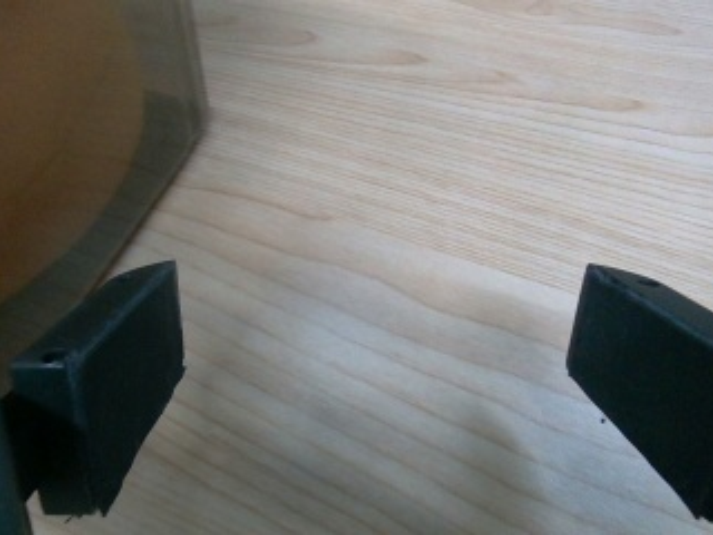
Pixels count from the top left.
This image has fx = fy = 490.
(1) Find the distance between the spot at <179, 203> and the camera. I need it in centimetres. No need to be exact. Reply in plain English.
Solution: It's roughly 16 cm from the lens.
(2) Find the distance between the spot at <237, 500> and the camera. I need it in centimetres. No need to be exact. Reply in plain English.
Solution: It's roughly 11 cm from the lens.
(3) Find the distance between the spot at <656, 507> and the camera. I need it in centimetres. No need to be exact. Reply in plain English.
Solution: It's roughly 11 cm from the lens.
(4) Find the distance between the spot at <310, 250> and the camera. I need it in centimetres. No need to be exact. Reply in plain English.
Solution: It's roughly 15 cm from the lens.
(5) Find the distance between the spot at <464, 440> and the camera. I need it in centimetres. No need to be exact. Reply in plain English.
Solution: It's roughly 11 cm from the lens.
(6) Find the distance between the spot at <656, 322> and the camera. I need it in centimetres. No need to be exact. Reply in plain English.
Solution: It's roughly 8 cm from the lens.
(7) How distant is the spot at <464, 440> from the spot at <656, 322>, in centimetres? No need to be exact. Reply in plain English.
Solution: I get 5 cm.
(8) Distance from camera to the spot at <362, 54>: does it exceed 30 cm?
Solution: no
